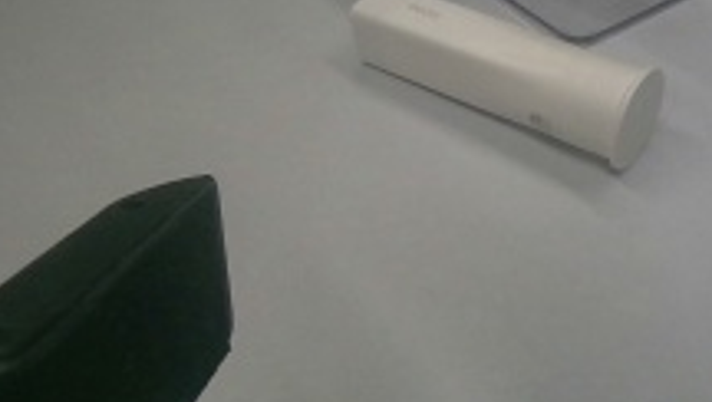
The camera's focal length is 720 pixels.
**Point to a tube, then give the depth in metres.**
505,67, 0.176 metres

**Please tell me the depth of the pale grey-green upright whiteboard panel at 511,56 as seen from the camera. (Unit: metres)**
I don't see any pale grey-green upright whiteboard panel in this image.

